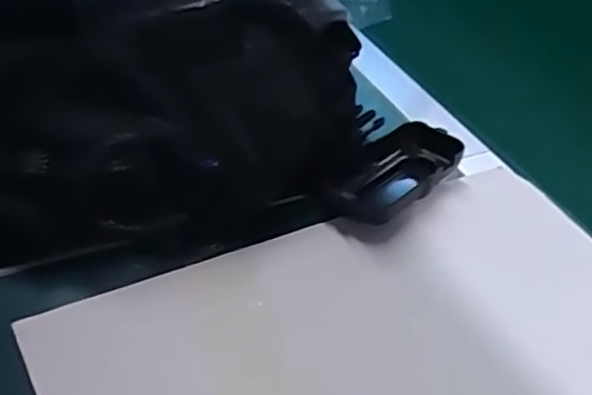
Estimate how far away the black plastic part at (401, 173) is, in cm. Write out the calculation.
Opposite edges: (343, 216), (441, 129)
Real size ~ 9.1 cm
Apparent size = sqrt((441 - 343)**2 + (216 - 129)**2) = 131 px
Focal length ~ 650 px
Distance = focal length * real size / apparent size = 650 * 9.1 / 131 = 45.2 cm
